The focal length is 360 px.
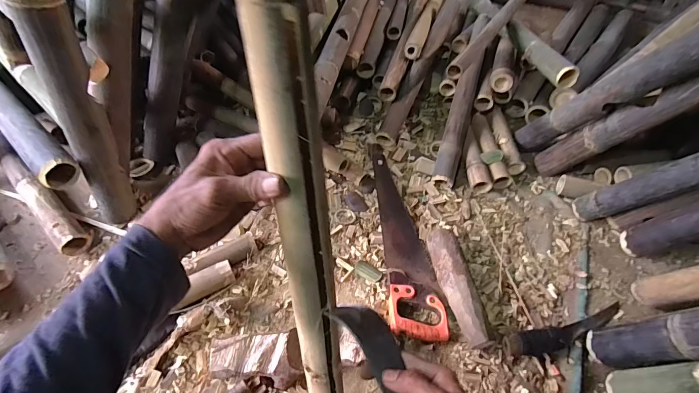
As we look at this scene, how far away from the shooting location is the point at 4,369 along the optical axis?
249mm

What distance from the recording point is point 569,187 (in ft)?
3.059

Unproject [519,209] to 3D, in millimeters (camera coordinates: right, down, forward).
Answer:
(436, 33, 923)

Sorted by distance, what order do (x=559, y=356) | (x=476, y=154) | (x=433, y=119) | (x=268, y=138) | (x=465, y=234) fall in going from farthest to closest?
(x=433, y=119) > (x=476, y=154) > (x=465, y=234) > (x=559, y=356) > (x=268, y=138)

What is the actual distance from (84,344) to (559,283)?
0.844m

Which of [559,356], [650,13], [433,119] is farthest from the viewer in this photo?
[650,13]

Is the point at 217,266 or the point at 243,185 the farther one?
the point at 217,266

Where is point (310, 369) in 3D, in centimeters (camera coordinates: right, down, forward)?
(-5.3, 23.8, 49.4)

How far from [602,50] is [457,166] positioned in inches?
30.19

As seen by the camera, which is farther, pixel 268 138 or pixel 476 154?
pixel 476 154

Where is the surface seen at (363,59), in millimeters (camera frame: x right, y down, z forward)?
(44, -433, 1132)

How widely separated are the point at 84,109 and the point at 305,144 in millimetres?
601

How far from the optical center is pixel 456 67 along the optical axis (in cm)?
86.2

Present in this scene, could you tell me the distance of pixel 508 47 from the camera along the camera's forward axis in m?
1.134

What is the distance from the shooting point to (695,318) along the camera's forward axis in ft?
1.823

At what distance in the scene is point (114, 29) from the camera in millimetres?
712

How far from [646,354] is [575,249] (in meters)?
0.279

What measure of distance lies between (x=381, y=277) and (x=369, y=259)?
0.183 feet

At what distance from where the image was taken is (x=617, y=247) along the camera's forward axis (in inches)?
33.38

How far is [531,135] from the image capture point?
998 mm

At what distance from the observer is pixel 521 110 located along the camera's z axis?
1190mm

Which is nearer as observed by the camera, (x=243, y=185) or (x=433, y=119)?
(x=243, y=185)

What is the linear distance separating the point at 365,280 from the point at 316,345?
1.115ft
